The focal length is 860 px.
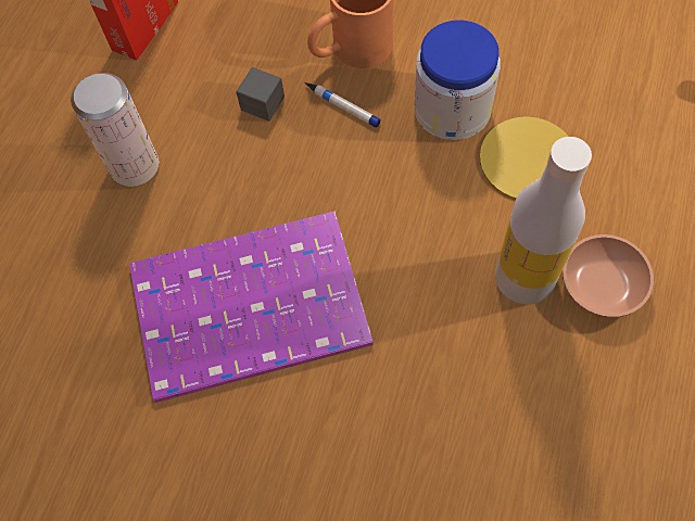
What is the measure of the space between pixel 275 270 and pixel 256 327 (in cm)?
6.1

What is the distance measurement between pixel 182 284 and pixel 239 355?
9.5 cm

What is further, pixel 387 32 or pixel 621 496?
pixel 387 32

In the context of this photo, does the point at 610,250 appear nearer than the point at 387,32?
Yes

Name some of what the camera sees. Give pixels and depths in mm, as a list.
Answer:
- cube [261, 93]: 916 mm
- book [248, 306]: 844 mm
- coaster [517, 153]: 911 mm
- bowl [608, 276]: 849 mm

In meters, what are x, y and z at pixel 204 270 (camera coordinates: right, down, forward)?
(-0.142, 0.010, 0.862)

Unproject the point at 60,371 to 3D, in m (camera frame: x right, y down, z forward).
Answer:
(-0.277, 0.107, 0.835)

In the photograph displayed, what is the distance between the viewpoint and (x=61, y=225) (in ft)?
2.957

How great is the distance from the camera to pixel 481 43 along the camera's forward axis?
2.786 feet

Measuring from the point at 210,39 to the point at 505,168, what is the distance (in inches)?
14.60

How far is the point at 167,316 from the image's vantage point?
843 mm

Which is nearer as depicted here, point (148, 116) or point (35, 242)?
point (35, 242)

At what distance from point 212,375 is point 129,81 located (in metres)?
0.366

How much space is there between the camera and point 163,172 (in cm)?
92.3

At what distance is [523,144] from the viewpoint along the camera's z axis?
91.5cm

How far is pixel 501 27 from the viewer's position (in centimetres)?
98.5

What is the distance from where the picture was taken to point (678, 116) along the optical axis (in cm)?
92.7

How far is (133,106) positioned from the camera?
82.7 cm
